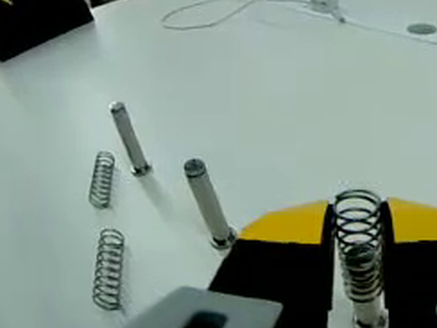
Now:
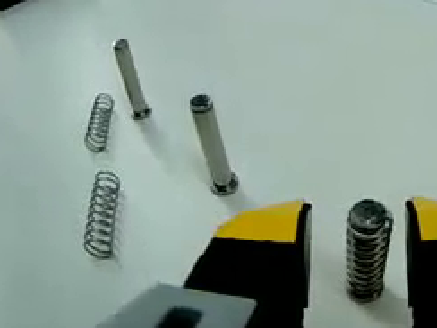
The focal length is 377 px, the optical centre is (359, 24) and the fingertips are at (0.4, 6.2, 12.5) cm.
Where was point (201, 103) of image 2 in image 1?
[195, 167]
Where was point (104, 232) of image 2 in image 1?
[112, 286]
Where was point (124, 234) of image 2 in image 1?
[130, 287]
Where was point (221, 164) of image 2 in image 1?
[219, 221]
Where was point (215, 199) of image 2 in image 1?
[215, 253]
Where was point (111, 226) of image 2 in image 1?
[118, 280]
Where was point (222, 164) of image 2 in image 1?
[220, 221]
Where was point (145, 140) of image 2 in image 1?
[147, 196]
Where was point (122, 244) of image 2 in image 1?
[129, 297]
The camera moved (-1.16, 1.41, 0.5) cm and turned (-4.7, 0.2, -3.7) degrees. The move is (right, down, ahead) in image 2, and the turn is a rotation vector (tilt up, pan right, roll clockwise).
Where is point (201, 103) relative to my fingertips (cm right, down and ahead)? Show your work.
Match in image 1: (195, 167)
Lens distortion: too large to triangulate
Depth: about 16.2 cm
Right of the camera: about -7.4 cm
Down from the camera: about 3.6 cm
From the fingertips = (right, down, depth) - fingertips = (-7.4, 3.6, 16.2) - (0.4, 6.2, 12.5) = (-7.8, -2.6, 3.7) cm
Between the fingers? no
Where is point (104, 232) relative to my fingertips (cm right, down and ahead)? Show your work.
Match in image 1: (112, 286)
Lens distortion: too large to triangulate
Depth: about 13.9 cm
Right of the camera: about -13.1 cm
Down from the camera: about 10.7 cm
From the fingertips = (right, down, depth) - fingertips = (-13.1, 10.7, 13.9) - (0.4, 6.2, 12.5) = (-13.5, 4.5, 1.4) cm
Between the fingers? no
